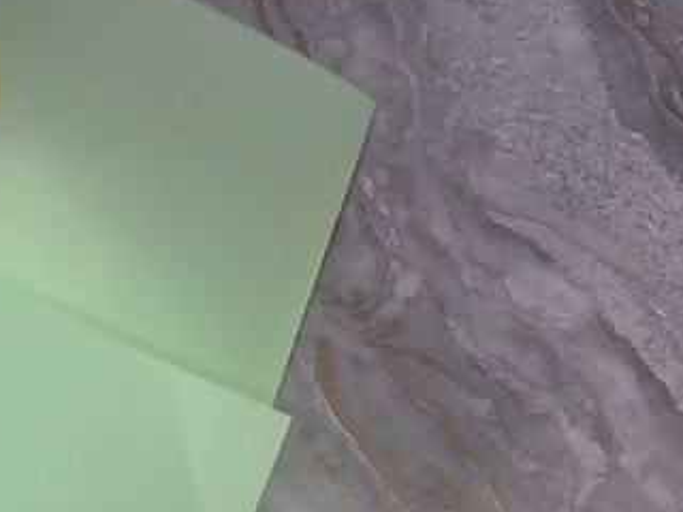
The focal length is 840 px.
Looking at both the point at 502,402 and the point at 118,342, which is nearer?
the point at 118,342

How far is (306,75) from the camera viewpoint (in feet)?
0.793

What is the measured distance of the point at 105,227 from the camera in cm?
19.2

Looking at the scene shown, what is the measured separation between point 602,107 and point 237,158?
0.370ft

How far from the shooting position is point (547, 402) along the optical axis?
0.668 feet

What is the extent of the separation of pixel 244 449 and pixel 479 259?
82mm

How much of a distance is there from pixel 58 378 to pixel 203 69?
0.321ft

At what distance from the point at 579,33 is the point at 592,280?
8.9cm

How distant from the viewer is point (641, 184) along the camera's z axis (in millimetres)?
242

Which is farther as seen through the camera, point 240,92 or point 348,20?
point 348,20

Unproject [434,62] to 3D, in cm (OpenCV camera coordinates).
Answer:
(2.8, -5.7, 25.5)

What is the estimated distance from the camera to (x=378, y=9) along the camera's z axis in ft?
0.861

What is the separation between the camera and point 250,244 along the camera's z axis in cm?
20.8

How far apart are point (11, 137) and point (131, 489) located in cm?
8.3

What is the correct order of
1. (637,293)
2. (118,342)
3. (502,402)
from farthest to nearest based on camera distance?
(637,293) → (502,402) → (118,342)

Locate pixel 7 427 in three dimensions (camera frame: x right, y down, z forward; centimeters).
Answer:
(-6.9, 3.5, 16.8)

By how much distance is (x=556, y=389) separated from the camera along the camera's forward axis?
0.674ft

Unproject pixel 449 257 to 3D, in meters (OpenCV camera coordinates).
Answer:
(0.028, 0.001, 0.221)

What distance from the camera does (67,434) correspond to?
6.72 inches

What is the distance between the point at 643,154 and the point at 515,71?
0.045m

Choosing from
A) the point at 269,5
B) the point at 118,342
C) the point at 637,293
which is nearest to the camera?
the point at 118,342

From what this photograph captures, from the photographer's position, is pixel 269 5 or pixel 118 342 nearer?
pixel 118 342

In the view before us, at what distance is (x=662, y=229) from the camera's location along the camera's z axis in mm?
235
